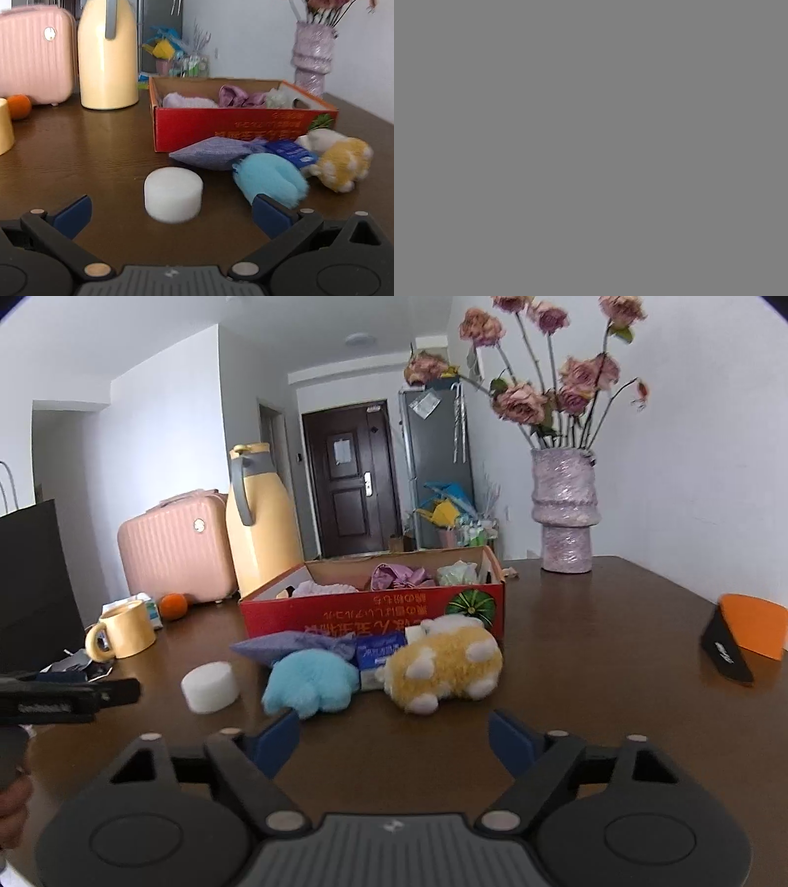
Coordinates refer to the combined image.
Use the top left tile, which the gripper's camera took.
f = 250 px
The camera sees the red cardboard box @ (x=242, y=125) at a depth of 0.370 meters.
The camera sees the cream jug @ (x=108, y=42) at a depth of 0.492 meters.
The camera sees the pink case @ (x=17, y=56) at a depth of 0.485 meters.
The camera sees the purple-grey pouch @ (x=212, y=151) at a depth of 0.291 meters.
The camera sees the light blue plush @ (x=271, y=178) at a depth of 0.261 meters.
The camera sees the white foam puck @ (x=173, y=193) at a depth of 0.240 meters.
